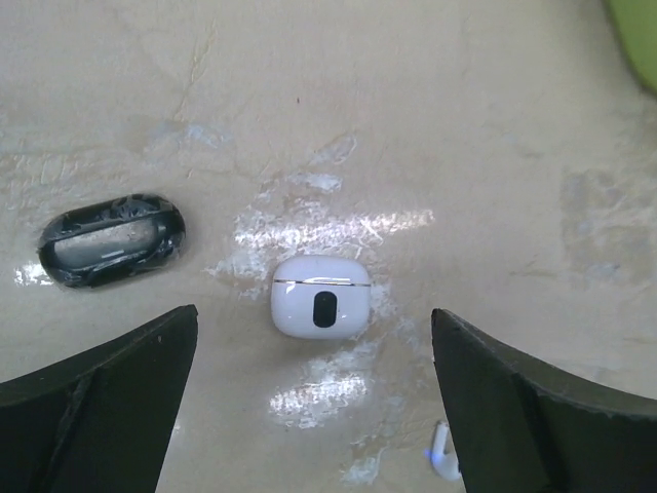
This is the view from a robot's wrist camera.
Question: what is distance of pixel 555,211 to the camera
a. 267 mm
b. 489 mm
c. 146 mm
d. 79 mm
Answer: a. 267 mm

Question: Distance of pixel 611,81 from camera < 400 mm?
a. Yes
b. No
Answer: a. Yes

Question: What is the distance between the camera and pixel 525,240?
a. 260 mm
b. 403 mm
c. 168 mm
d. 109 mm
Answer: a. 260 mm

